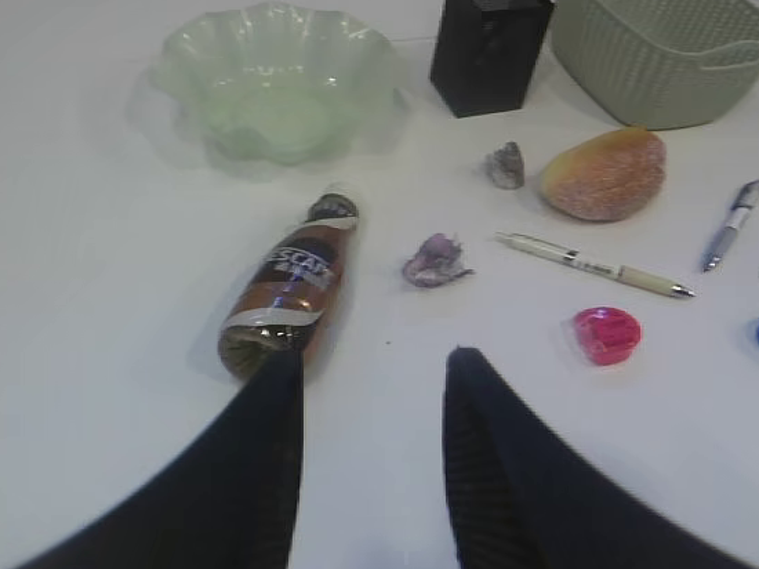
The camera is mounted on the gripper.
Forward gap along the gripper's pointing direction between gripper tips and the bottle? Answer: 259 millimeters
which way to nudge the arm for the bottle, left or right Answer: left
